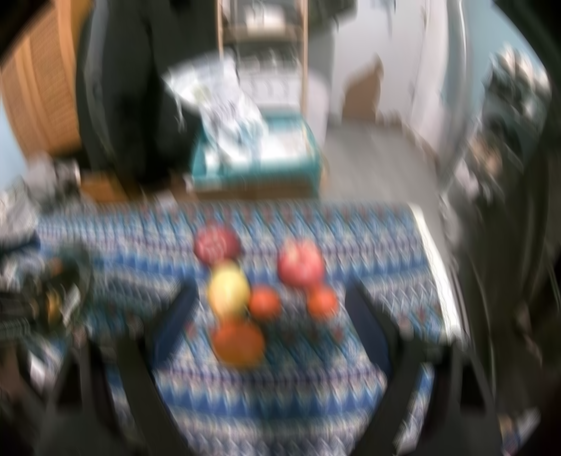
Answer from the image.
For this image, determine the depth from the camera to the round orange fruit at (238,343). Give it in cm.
22.5
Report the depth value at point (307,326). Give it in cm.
28.8
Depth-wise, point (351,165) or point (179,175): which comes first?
point (179,175)
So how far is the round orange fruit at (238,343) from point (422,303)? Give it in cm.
28.7
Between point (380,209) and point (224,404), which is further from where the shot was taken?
point (380,209)
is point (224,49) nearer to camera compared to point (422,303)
no
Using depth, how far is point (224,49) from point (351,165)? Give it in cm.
89.8
